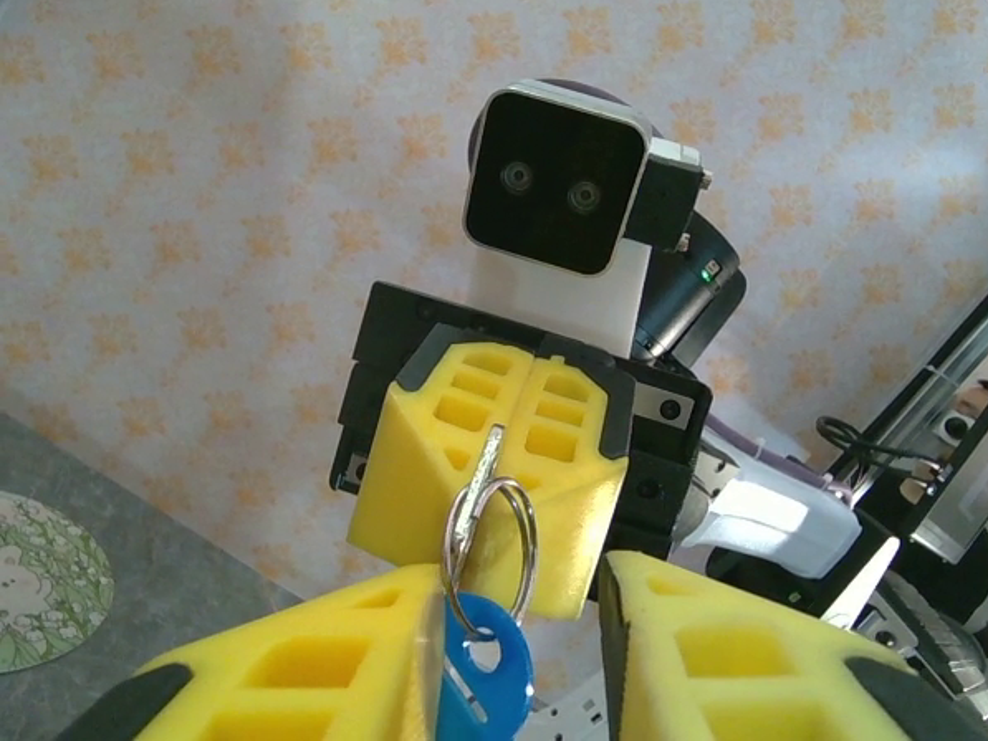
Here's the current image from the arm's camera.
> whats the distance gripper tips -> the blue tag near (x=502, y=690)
around 0.5 inches
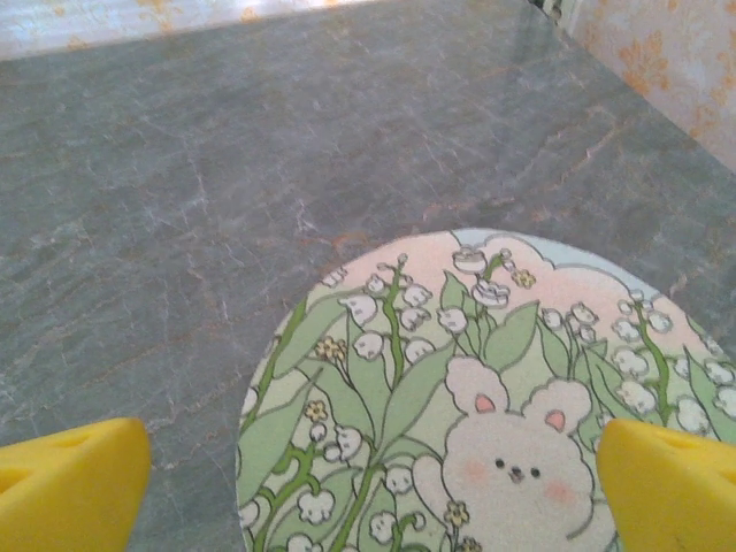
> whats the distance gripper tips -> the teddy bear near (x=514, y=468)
around 3.0 inches
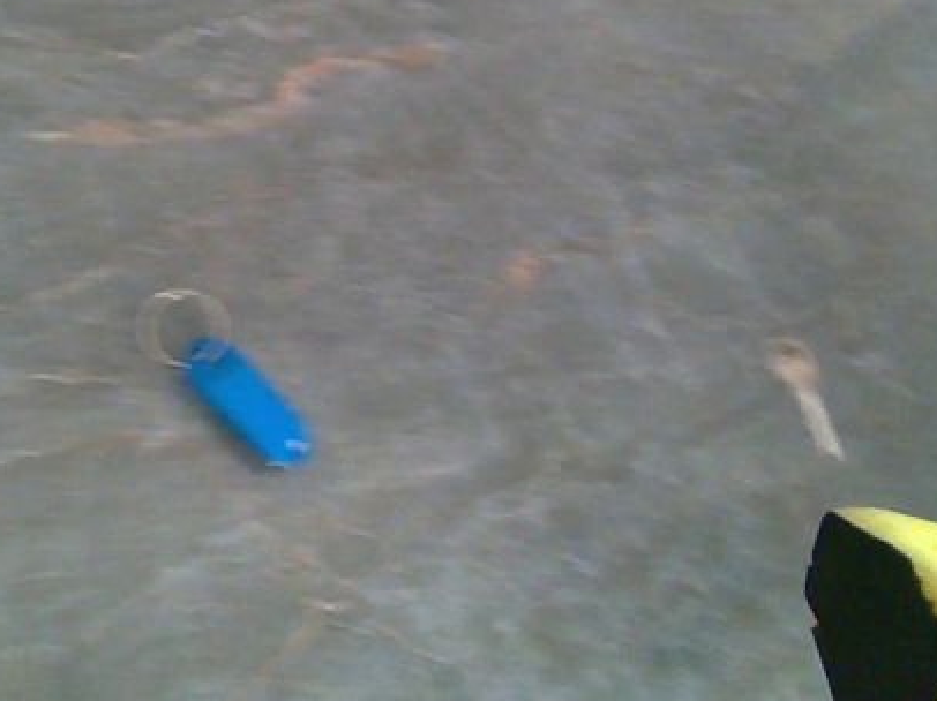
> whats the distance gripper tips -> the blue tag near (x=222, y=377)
around 7.3 inches
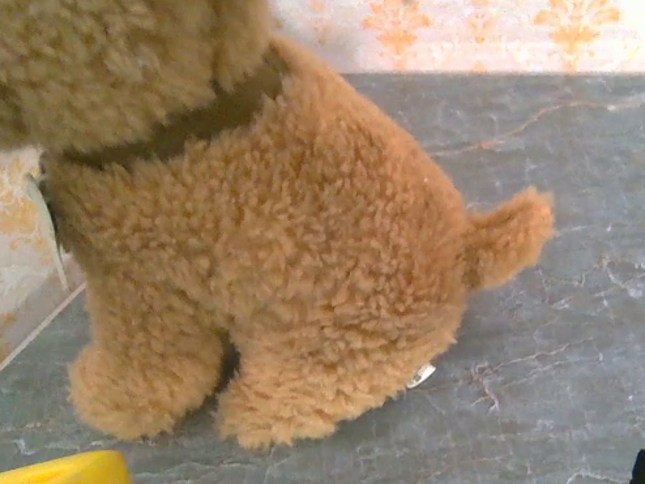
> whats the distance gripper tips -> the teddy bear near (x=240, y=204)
around 3.4 inches
